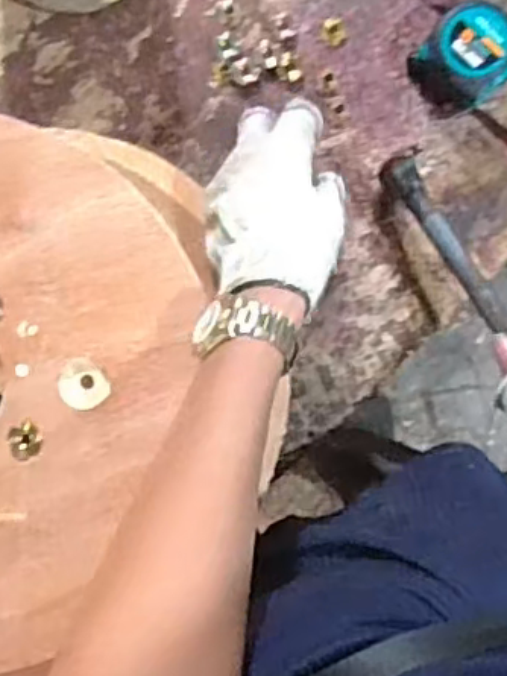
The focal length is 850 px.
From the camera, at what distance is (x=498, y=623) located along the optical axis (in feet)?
1.266

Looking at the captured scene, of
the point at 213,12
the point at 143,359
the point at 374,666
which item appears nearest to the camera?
the point at 374,666

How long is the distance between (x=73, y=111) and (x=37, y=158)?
0.148 m

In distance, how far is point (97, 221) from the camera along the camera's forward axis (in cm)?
48.8

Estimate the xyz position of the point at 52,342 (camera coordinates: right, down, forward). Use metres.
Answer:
(-0.117, 0.003, 0.489)

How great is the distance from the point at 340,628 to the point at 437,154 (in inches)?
13.91

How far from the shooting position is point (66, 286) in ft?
1.604

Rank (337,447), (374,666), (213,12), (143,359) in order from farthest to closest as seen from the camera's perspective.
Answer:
(337,447) → (213,12) → (143,359) → (374,666)

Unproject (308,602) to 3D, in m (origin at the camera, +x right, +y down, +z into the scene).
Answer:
(0.027, 0.130, 0.425)

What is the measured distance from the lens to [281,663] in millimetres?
392

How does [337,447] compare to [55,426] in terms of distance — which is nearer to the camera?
[55,426]

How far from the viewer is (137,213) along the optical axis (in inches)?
19.18

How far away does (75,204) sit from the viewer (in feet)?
1.601

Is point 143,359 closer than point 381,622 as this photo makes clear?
No

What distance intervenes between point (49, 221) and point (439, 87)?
300 millimetres

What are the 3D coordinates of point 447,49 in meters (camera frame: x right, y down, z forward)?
(0.129, -0.193, 0.575)

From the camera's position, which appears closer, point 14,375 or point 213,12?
point 14,375

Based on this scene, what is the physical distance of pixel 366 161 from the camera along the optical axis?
61.4cm

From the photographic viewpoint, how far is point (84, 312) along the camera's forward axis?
0.489 metres

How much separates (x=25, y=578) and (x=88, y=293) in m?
0.168

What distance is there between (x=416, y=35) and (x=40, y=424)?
0.379 metres

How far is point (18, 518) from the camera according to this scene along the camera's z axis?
19.20 inches

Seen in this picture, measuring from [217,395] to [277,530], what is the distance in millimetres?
159
